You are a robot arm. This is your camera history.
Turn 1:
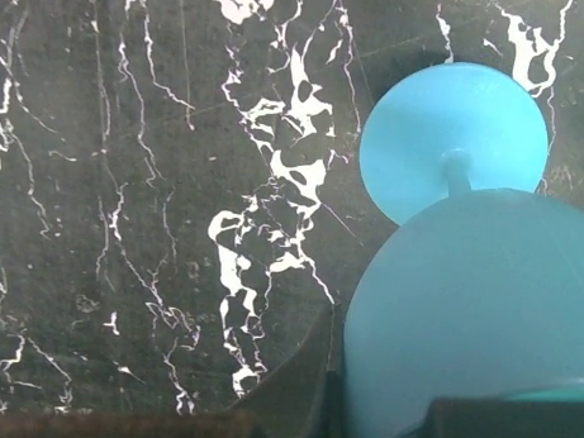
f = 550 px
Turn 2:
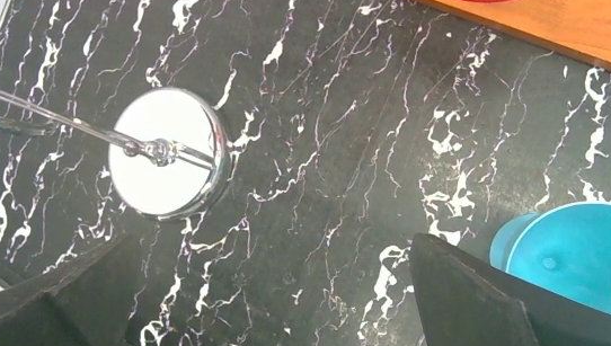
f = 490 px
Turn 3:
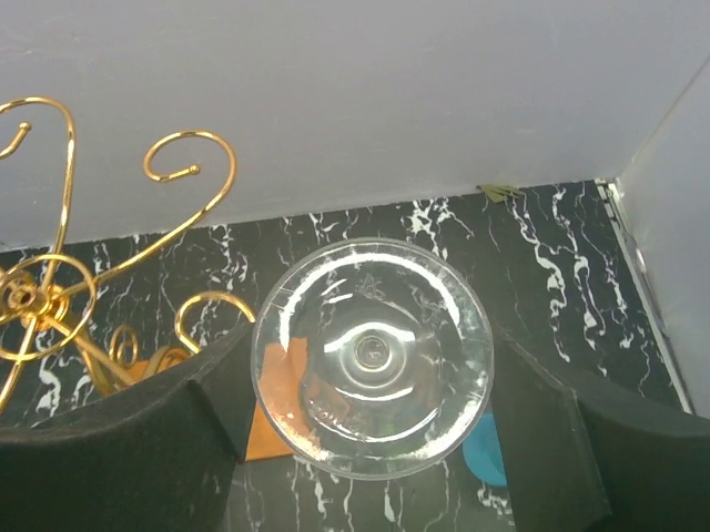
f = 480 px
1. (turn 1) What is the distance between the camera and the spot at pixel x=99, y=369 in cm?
35.5
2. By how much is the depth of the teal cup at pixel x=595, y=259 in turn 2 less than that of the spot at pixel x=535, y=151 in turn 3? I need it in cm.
26.3
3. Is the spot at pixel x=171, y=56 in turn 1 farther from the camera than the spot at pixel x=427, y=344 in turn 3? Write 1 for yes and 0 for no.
1
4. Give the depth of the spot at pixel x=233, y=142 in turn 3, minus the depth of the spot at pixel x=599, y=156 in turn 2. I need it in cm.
10.2
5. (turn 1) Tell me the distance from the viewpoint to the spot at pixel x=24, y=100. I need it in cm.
28.6
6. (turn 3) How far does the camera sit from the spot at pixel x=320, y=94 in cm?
47.2
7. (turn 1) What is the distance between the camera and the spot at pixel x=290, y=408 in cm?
7.7
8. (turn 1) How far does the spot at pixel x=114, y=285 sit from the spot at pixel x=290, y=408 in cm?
26.7
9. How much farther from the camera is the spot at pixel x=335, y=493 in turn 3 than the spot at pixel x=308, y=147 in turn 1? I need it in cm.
22.8
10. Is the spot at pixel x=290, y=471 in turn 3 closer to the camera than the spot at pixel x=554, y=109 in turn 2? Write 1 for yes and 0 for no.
0
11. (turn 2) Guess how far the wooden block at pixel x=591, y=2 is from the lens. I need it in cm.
40.7
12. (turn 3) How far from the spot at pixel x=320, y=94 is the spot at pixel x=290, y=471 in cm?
38.8
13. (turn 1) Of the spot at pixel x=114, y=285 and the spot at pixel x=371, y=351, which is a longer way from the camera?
spot at pixel x=114, y=285
